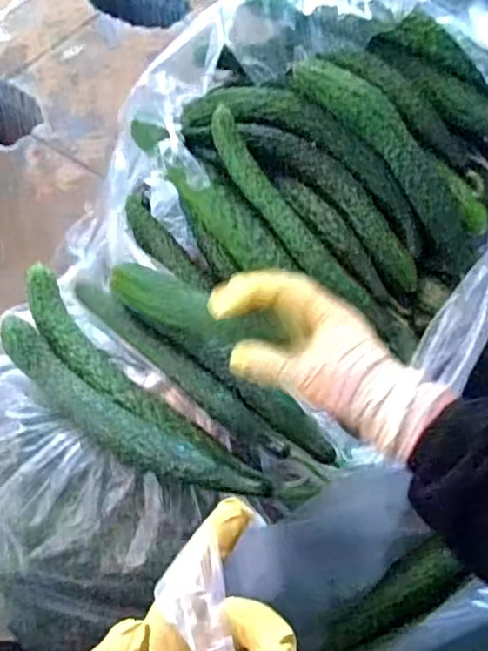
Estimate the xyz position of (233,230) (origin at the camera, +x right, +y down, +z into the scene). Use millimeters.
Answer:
(-10, -94, 610)

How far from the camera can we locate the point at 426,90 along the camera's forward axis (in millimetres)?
635

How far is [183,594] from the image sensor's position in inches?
12.14

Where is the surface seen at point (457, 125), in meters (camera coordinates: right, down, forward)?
(0.217, -0.203, 0.631)

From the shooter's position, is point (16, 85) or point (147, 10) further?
point (147, 10)

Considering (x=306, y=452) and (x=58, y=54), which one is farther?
(x=58, y=54)

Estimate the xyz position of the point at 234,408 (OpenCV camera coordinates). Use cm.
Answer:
(-0.8, 7.3, 53.6)

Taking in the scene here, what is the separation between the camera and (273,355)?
0.41 m

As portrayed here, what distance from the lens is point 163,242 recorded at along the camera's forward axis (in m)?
0.65

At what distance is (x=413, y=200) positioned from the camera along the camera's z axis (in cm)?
62.2

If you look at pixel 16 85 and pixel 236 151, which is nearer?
pixel 236 151

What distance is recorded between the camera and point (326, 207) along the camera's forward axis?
2.084 ft

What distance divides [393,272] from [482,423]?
0.29 metres

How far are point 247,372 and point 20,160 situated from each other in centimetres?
79.2

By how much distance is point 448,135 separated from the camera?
625mm

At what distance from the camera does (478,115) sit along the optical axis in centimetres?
61.9

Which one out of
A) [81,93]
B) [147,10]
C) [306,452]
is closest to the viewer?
[306,452]

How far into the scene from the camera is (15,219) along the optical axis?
963mm

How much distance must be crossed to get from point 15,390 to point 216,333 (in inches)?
7.37

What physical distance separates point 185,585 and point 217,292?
0.705ft

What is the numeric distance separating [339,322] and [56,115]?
886 mm

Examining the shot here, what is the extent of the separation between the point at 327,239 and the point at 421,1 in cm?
24.7

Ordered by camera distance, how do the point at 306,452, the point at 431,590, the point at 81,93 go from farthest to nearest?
the point at 81,93 → the point at 431,590 → the point at 306,452
